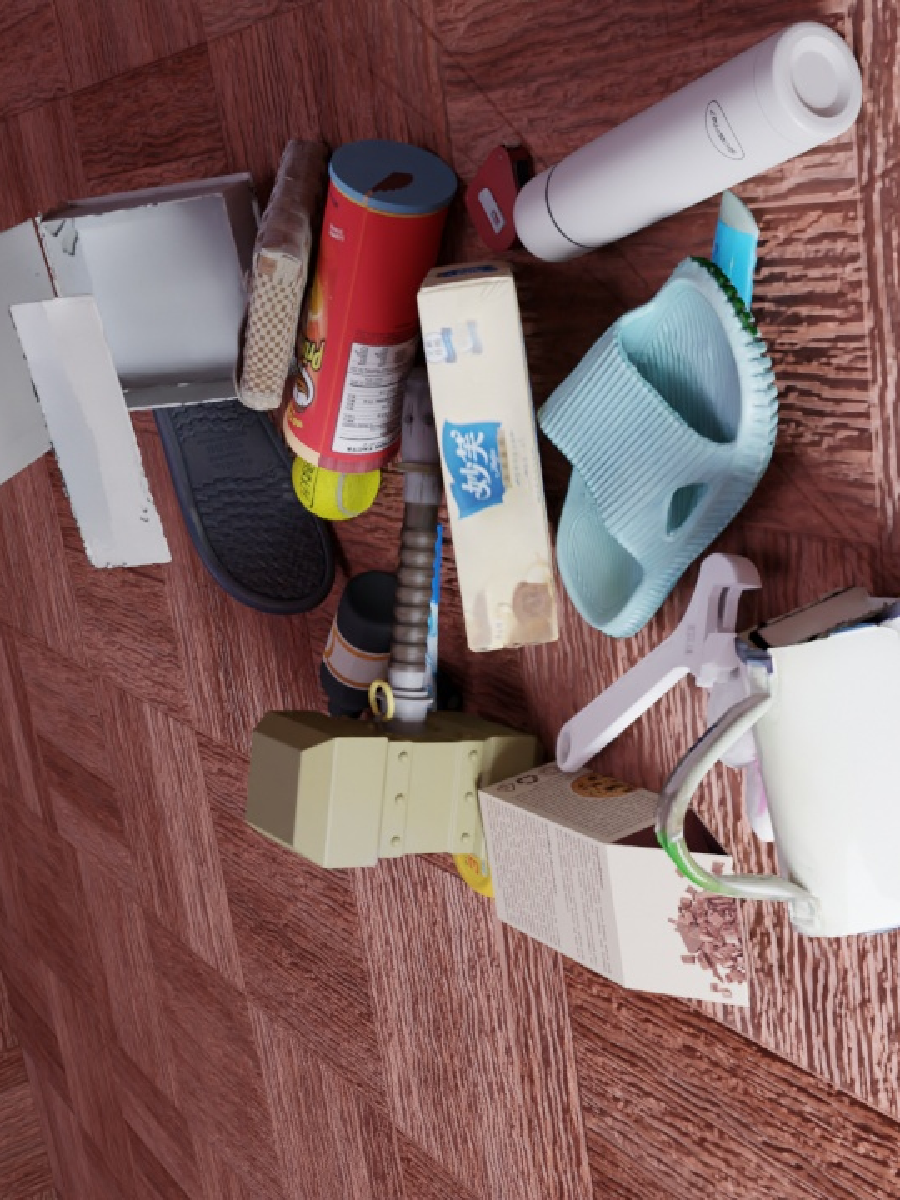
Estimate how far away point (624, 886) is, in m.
0.92
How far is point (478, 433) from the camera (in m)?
0.88
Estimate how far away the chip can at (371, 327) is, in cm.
103.0
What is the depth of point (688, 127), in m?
0.74
